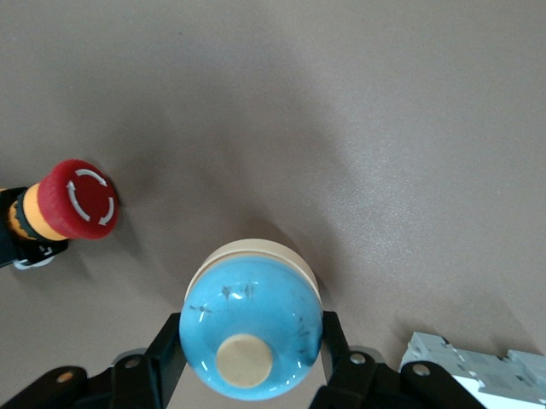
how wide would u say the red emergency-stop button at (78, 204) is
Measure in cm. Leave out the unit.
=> 3.5
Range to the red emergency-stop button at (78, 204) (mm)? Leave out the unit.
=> 141
